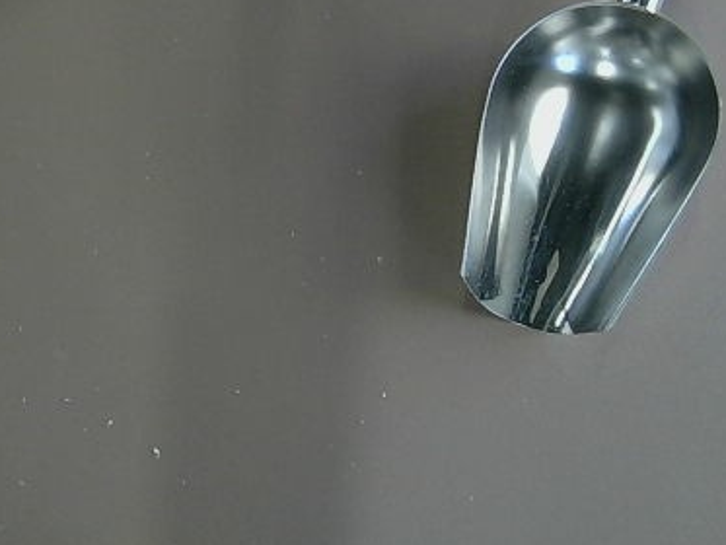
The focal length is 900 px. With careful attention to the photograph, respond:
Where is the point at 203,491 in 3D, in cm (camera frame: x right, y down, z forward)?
(-7.7, 10.5, 44.2)

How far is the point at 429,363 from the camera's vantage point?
43.0 centimetres

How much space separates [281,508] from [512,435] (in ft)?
0.38

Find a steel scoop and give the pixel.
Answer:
(588, 191)

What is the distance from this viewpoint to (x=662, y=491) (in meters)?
0.42

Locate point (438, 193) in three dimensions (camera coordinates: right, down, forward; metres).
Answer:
(0.036, -0.038, 0.429)

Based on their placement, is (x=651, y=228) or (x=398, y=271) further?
(x=398, y=271)

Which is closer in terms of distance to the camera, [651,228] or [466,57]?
[651,228]

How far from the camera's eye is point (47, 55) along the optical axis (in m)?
0.45

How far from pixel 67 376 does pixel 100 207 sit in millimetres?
85

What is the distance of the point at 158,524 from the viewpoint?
1.458ft

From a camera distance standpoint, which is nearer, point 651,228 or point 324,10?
point 651,228

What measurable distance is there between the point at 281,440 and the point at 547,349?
0.13 meters

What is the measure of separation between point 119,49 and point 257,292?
5.55 inches

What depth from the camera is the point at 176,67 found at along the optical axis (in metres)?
0.44

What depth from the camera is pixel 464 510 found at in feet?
1.41

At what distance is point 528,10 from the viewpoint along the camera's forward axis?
42.4 centimetres

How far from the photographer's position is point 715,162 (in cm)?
41.6
